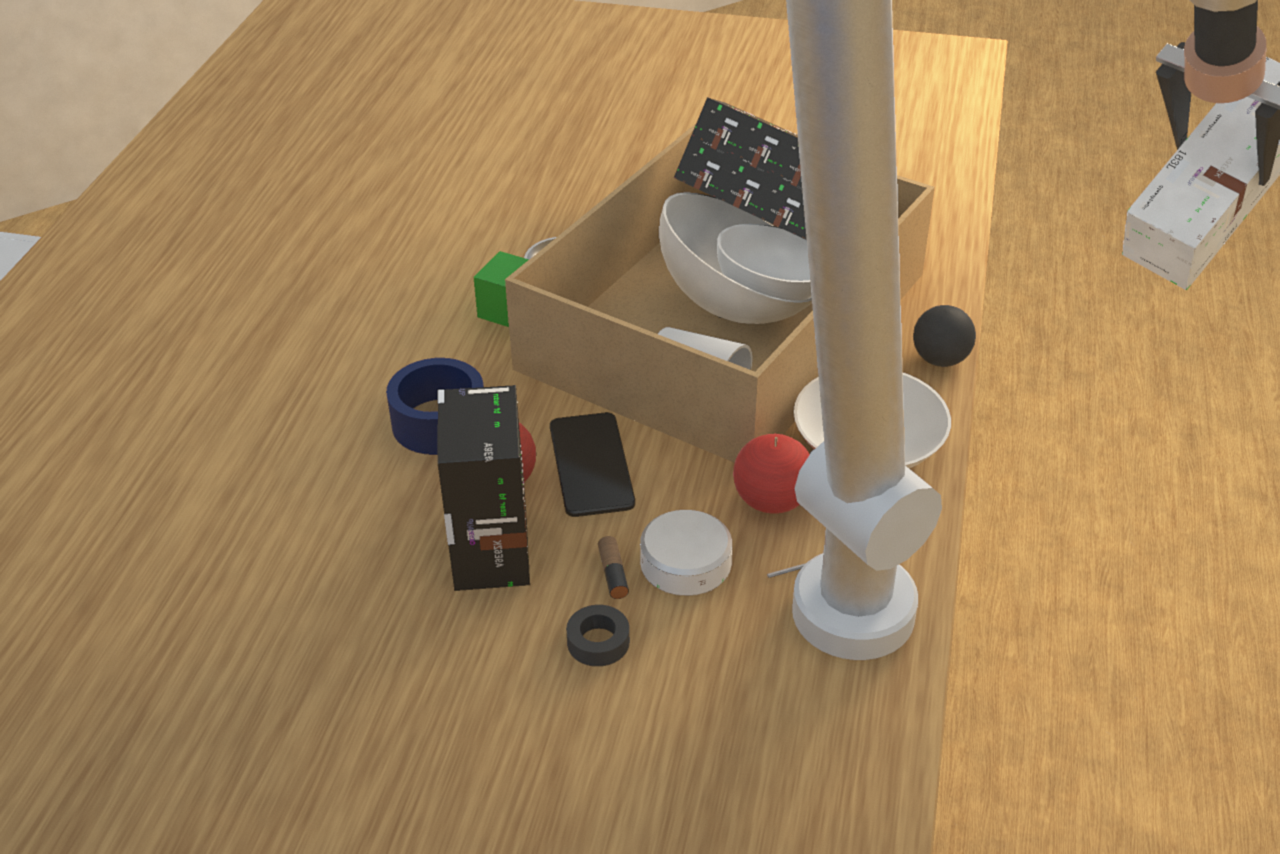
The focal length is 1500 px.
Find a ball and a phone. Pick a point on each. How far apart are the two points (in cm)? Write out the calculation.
Ball: pixel (944, 335), depth ≈ 158.2 cm
Phone: pixel (591, 465), depth ≈ 150.2 cm
Offset across the image ≈ 39.4 cm
Depth offset = 158.2 − 150.2 = 8.0 cm
Straight-line distance = √(offset across the image² + depth offset²) = √(39.4² + 8.0²) = 40.2 cm
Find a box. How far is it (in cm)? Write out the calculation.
Pixel: (746, 165)
Edges: (739, 207), (775, 125)
Apparent span = √((775 − 739)² + (207 − 125)²) = 90 px
Actual span ≈ 9.7 cm
Depth = focal length × actual span ÷ apparent span = 1500 × 9.7 ÷ 90 = 161.7 cm
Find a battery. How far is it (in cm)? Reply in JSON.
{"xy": [613, 567], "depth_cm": 138.2}
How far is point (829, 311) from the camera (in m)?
1.08
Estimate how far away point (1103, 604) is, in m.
2.55
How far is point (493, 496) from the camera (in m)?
1.31
